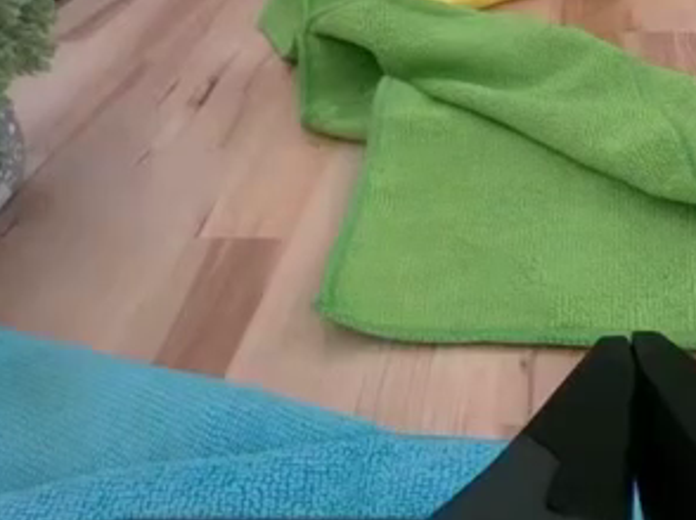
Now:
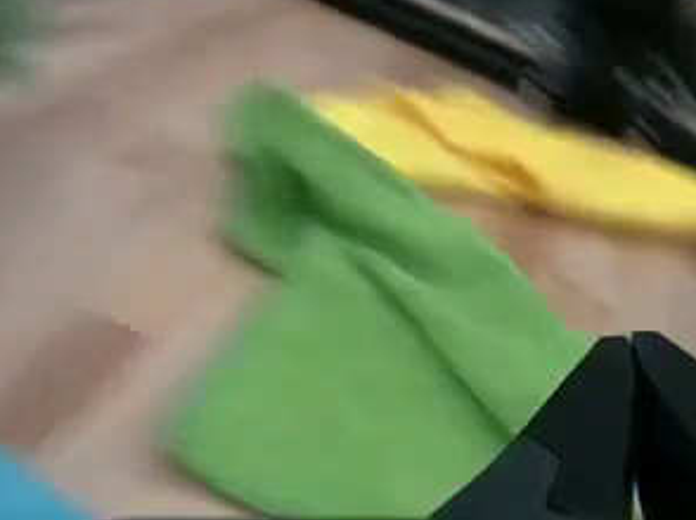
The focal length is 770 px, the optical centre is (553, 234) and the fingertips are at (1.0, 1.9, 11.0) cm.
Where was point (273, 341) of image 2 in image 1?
[385, 197]
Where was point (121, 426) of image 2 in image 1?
[284, 318]
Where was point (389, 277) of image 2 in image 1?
[469, 97]
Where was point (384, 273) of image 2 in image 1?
[463, 95]
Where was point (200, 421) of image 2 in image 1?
[346, 289]
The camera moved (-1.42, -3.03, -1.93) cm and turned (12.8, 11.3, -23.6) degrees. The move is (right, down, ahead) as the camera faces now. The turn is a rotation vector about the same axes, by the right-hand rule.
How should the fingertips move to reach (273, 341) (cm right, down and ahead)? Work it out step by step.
In image 1: (385, 197)
Lens distortion: small
Without the rotation = (385, 197) rotated by (-12.8, -11.3, 23.6) degrees = (215, 267)
Shift in y = 267 − 341 = -74 px
Pixels from centre = 267 − 234 = 33 px
Depth = (focal length × move down − pixels from centre × move ahead) ÷ shift = (770 × (-3.03) − 33 × (-1.93)) ÷ (-74) = (-2333.1 − (-63.69)) ÷ (-74) = -2269.41 ÷ (-74) = 30.7 cm
Right of the camera = (x − centre x) × depth ÷ focal length = (273 − 553) × 30.7 ÷ 770 = -11.2 cm
Down from the camera = (y − centre y) × depth ÷ focal length = (341 − 234) × 30.7 ÷ 770 = 4.3 cm
From the fingertips = (right, down, depth) − fingertips = (-11.2, 4.3, 30.7) − (1.0, 1.9, 11.0) = (-12.2, 2.4, 19.7) cm
Between the fingers? no
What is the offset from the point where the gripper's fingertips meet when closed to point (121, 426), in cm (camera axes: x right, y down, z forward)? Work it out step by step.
In image 1: (284, 318)
Lens distortion: small
Without the rotation = (284, 318) rotated by (-12.8, -11.3, 23.6) degrees = (37, 345)
Shift in x = 37 − 121 = -84 px
Pixels from centre = 37 − 553 = -516 px
Depth = (focal length × move right − pixels from centre × move ahead) ÷ shift = (770 × (-1.42) − (-516) × (-1.93)) ÷ (-84) = (-1093.4 − 995.88) ÷ (-84) = -2089.28 ÷ (-84) = 24.9 cm
Right of the camera ≈ -14.1 cm
Down from the camera ≈ 6.3 cm
From the fingertips = (right, down, depth) − fingertips = (-14.1, 6.3, 24.9) − (1.0, 1.9, 11.0) = (-15.1, 4.4, 13.9) cm
Between the fingers? no
